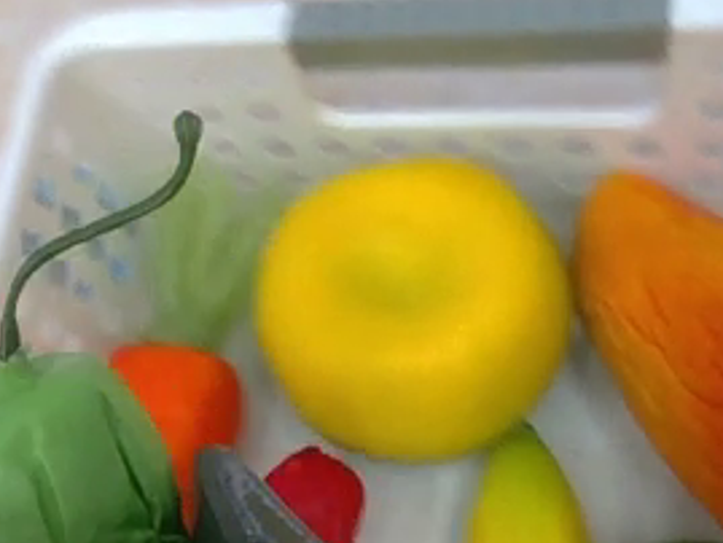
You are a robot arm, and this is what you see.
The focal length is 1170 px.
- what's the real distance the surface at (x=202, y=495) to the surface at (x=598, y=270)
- 176 mm or so.
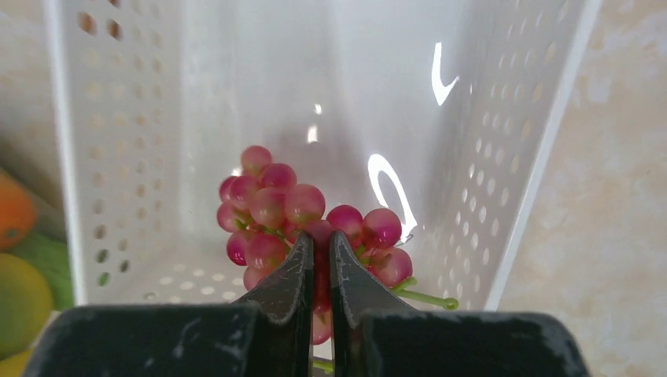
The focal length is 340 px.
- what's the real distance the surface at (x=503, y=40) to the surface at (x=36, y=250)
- 336 mm or so.
